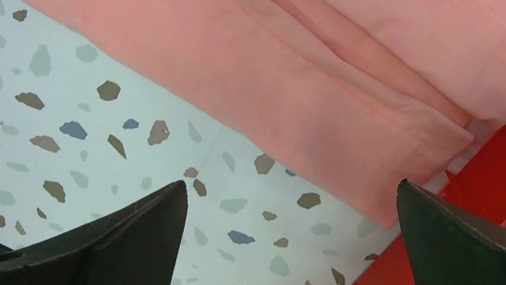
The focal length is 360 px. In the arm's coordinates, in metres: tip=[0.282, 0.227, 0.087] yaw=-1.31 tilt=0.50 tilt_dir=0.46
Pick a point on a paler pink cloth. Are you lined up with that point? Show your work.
Paler pink cloth: at (347, 42)
Going straight down, the gripper lands at: (305, 128)
Gap right in the picture ≈ 0.022 m
Gap up in the picture ≈ 0.050 m
Picture right, in the arm's axes = (cos(yaw), sin(yaw)) = (cos(-1.31), sin(-1.31)) = (0.258, -0.966)
Picture up, in the arm's axes = (-sin(yaw), cos(yaw)) = (0.966, 0.258)
Move = gap right * picture right + gap up * picture up = 0.022 * (0.258, -0.966) + 0.050 * (0.966, 0.258) = (0.054, -0.008) m
Target = tip + move = (0.282, 0.227) + (0.054, -0.008) = (0.336, 0.219) m
Distance to move = sqrt(0.054^2 + (-0.008)^2) = 0.055 m
Lined up (within 0.02 m)? 0.055 >= 0.02, so no
